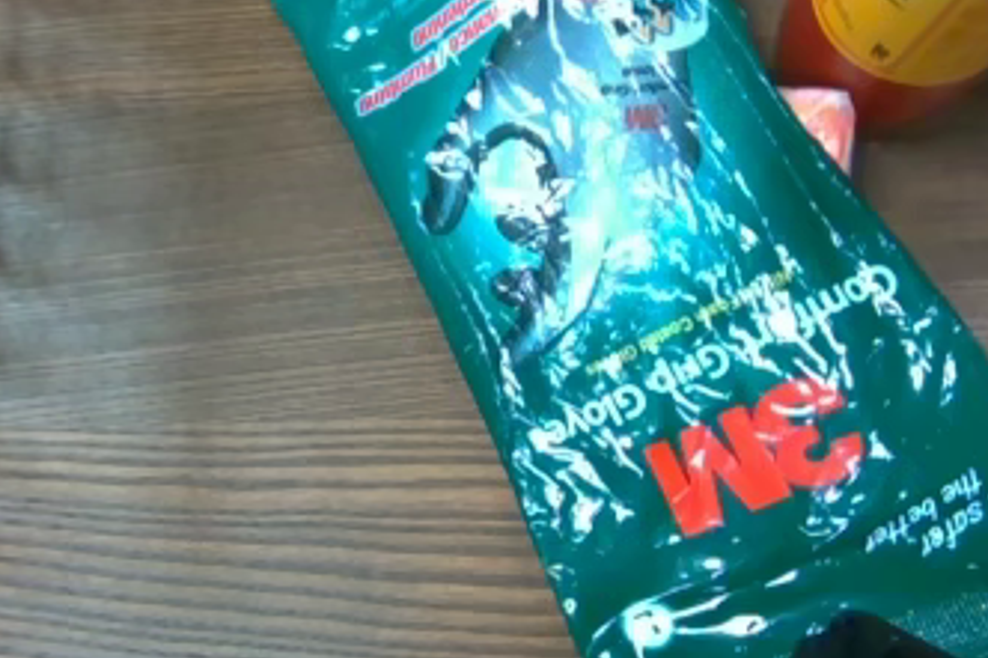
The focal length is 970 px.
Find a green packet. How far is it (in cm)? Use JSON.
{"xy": [781, 465], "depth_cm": 27.2}
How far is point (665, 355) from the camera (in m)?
0.287
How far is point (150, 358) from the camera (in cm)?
34.6
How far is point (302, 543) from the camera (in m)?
0.329
